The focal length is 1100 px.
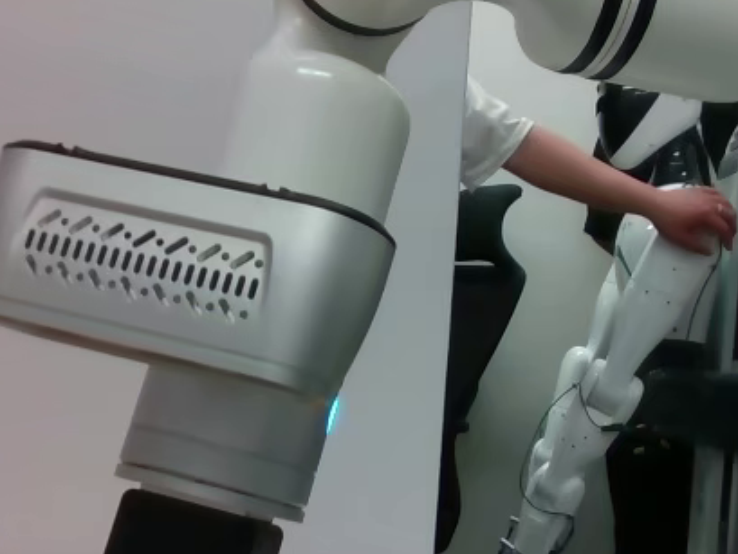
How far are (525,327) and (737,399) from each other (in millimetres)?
669

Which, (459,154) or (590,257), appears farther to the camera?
(590,257)

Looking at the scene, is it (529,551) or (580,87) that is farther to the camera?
(580,87)

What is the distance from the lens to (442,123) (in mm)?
780

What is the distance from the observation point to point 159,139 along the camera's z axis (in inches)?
31.43

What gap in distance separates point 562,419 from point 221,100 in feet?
4.19

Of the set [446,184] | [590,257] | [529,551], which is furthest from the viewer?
[590,257]

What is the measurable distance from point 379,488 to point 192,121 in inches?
11.60

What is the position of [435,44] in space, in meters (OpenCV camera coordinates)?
(0.047, -0.163, 0.779)

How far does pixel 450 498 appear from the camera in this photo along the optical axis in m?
2.34

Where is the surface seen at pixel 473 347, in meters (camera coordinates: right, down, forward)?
(0.218, 0.147, 2.273)

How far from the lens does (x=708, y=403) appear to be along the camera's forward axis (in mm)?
1899

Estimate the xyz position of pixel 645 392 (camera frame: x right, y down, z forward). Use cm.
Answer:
(48.4, 20.3, 190.5)

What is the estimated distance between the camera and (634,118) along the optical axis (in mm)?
2017

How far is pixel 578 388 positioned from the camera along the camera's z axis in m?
1.93

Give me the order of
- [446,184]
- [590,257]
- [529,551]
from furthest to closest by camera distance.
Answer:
[590,257] > [529,551] > [446,184]

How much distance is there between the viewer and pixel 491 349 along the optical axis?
2.30 meters

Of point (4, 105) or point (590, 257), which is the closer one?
point (4, 105)

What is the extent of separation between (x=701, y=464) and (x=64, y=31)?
1601 mm

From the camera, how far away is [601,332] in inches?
81.40

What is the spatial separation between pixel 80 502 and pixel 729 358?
1454 mm

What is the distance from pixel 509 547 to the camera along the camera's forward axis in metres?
1.98

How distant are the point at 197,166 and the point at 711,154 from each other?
4.967 feet
